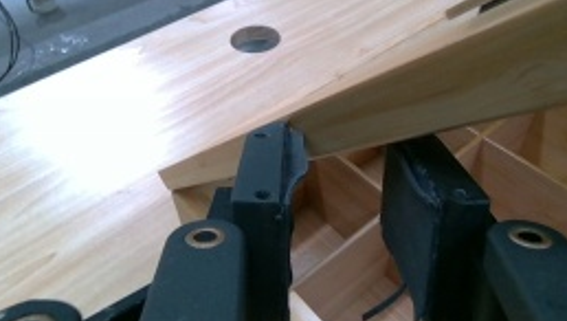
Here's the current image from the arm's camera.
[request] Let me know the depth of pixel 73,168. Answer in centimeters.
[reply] That's 35.7 cm.
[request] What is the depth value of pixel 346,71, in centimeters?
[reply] Somewhere near 42.3 cm.
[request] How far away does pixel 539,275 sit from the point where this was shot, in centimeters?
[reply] 6.1 cm, roughly.
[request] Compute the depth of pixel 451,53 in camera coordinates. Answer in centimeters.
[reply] The depth is 6.8 cm.
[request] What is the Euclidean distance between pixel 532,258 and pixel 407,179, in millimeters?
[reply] approx 26 mm
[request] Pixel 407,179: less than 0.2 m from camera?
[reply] yes
